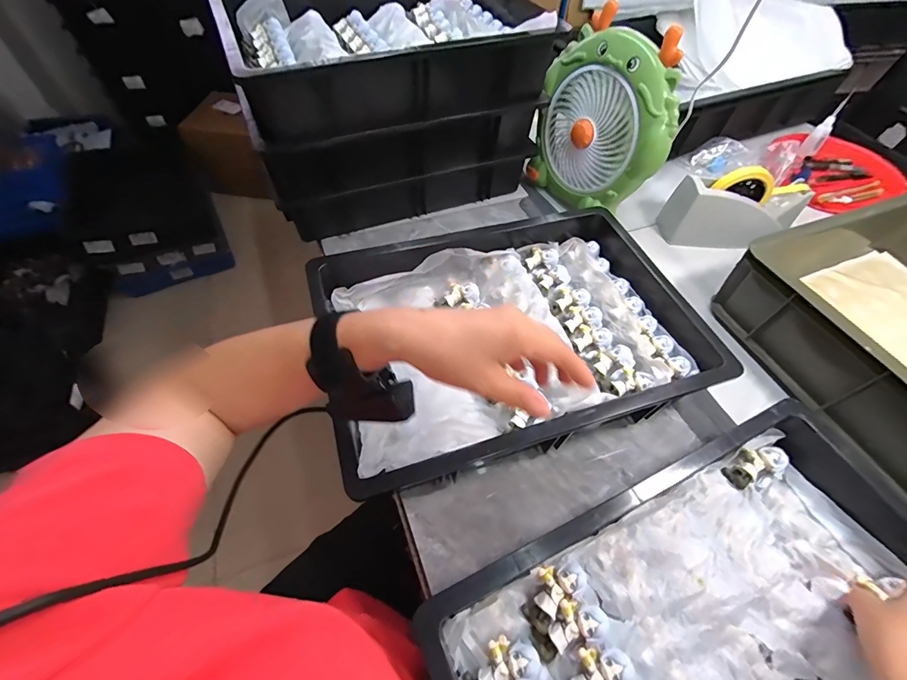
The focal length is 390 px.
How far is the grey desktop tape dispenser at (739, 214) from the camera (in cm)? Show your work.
Edges: (664, 204), (808, 204)
Real size ≈ 25.9 cm
Size in the image = 808 − 664 = 144 px
Distance = focal length × real size / size in the image = 390 × 25.9 / 144 = 70.1 cm
